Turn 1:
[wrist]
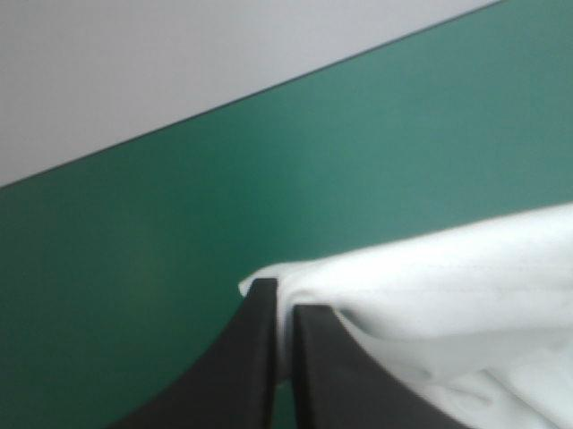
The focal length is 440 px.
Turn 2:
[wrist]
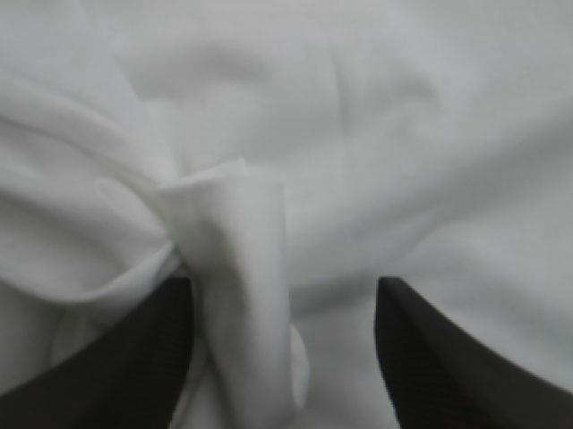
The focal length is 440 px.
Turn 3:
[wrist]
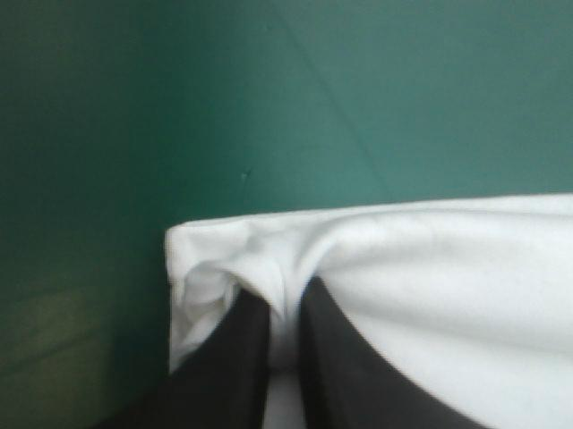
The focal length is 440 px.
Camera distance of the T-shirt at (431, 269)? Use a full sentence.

From the lens, the T-shirt at (431, 269) is about 120 mm away.

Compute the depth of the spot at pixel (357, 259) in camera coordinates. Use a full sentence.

From the lens, the spot at pixel (357, 259) is about 119 mm away.

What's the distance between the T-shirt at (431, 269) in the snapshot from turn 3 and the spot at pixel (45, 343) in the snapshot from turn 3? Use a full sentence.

Measured point to point, the T-shirt at (431, 269) in the snapshot from turn 3 and the spot at pixel (45, 343) in the snapshot from turn 3 are 109 mm apart.

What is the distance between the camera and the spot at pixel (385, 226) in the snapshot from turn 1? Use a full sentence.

The range from the camera to the spot at pixel (385, 226) in the snapshot from turn 1 is 259 mm.

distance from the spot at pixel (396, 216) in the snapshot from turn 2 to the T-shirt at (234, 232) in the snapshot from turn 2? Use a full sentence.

The direct distance between the spot at pixel (396, 216) in the snapshot from turn 2 and the T-shirt at (234, 232) in the snapshot from turn 2 works out to 56 mm.

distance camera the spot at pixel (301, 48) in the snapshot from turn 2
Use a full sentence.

The spot at pixel (301, 48) in the snapshot from turn 2 is at a depth of 140 mm.

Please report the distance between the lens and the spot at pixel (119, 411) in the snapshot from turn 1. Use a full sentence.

From the lens, the spot at pixel (119, 411) in the snapshot from turn 1 is about 258 mm away.

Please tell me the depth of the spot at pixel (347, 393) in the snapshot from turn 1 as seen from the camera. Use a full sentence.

The spot at pixel (347, 393) in the snapshot from turn 1 appears at a camera distance of 67 mm.

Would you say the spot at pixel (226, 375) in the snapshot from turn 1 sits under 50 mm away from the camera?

no

